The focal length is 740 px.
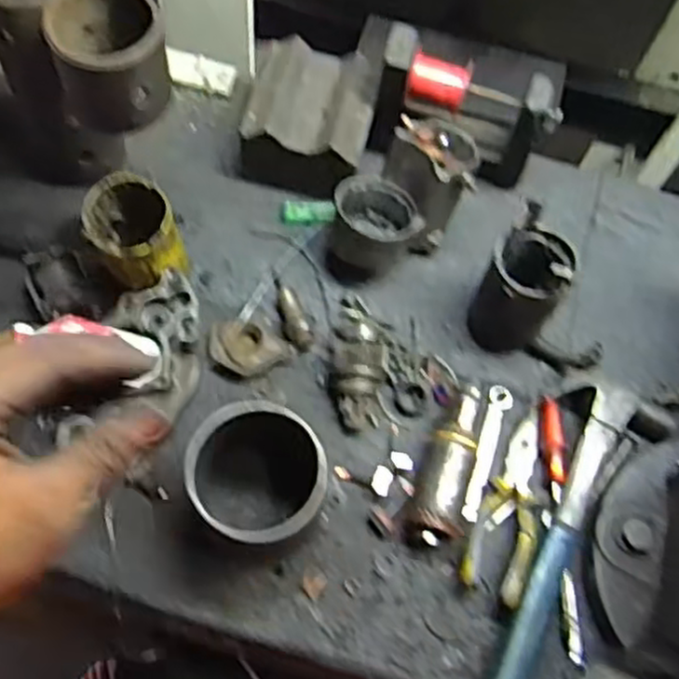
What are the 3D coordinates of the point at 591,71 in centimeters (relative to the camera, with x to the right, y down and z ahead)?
(42.9, -45.5, 130.6)

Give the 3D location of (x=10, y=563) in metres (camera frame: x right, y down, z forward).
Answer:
(-0.131, 0.089, 0.286)

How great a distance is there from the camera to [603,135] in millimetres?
1415

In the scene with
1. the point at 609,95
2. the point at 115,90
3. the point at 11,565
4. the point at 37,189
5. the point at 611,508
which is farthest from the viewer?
the point at 609,95

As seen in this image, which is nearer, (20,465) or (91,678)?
(20,465)

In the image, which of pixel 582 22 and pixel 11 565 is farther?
pixel 582 22

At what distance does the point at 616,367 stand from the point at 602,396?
0.183ft

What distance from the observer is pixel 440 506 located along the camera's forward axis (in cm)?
62.7

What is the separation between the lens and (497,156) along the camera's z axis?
79.1 centimetres

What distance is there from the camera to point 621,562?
62.4cm

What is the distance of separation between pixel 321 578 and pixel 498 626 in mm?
158

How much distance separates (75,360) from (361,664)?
43.3 centimetres

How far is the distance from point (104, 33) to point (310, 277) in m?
0.289

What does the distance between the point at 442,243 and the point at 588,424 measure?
241 millimetres

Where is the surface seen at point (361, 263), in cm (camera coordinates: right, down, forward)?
(2.2, -7.7, 76.2)

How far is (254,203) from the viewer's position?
799mm

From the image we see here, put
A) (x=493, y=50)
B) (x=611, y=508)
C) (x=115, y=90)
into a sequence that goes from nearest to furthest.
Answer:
1. (x=115, y=90)
2. (x=611, y=508)
3. (x=493, y=50)

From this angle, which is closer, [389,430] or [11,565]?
[11,565]

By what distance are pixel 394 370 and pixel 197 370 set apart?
0.189 metres

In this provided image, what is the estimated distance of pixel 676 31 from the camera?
1168 mm

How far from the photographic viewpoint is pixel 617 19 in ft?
4.013

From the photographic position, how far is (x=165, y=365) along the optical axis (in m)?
0.667

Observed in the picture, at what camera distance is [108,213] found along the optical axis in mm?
690
